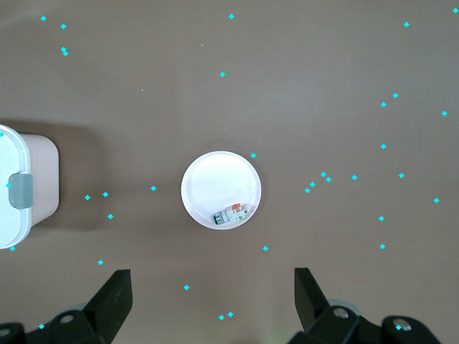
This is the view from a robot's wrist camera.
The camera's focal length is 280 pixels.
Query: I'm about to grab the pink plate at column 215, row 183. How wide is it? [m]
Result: 0.186 m.
